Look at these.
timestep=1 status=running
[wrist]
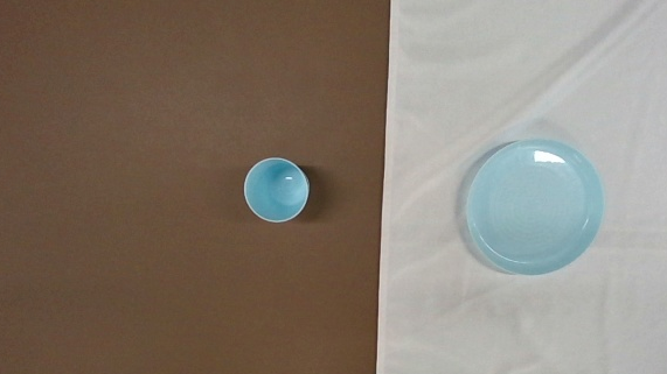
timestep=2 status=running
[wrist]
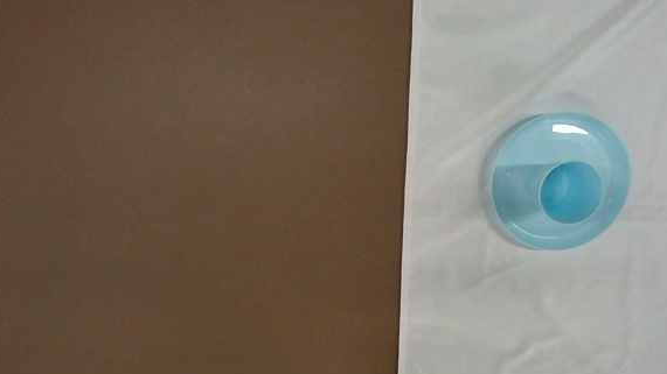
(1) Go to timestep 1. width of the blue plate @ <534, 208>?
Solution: roughly 19.0cm
